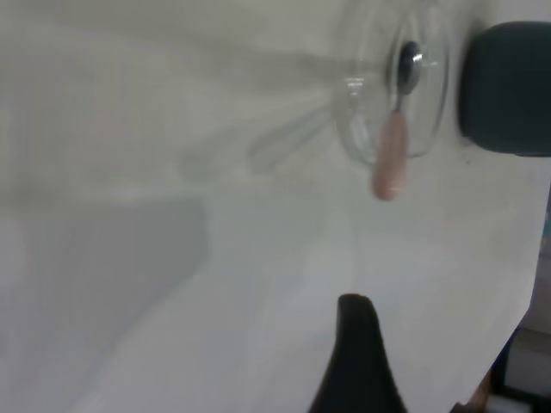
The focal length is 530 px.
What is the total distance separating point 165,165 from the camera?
6.21 inches

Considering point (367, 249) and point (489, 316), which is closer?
point (367, 249)

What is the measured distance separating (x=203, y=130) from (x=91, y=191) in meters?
0.04

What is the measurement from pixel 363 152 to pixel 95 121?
0.514ft

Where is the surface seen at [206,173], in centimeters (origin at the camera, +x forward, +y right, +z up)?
(17.3, -2.5, 1.3)

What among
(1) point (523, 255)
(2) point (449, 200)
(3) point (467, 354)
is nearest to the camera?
(2) point (449, 200)

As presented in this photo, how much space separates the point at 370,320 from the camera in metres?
0.11

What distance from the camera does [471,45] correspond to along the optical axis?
1.237ft

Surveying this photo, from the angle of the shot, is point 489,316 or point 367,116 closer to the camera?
point 367,116

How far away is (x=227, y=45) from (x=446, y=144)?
0.23 m

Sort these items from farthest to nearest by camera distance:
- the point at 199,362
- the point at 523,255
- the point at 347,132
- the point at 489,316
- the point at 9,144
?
the point at 523,255, the point at 489,316, the point at 347,132, the point at 199,362, the point at 9,144

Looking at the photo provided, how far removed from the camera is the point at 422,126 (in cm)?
32.5

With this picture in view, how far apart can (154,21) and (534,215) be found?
73.5 centimetres

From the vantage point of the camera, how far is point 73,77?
12.9cm

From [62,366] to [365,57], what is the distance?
18.7cm

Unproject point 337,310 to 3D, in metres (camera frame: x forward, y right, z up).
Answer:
(0.270, 0.029, -0.050)

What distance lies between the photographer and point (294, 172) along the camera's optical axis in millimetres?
217

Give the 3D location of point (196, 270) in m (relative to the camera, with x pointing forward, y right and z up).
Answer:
(0.176, -0.028, -0.019)

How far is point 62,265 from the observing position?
0.438 feet

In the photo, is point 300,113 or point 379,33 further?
point 379,33

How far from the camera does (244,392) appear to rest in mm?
210

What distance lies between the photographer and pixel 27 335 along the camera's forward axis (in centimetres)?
12.8
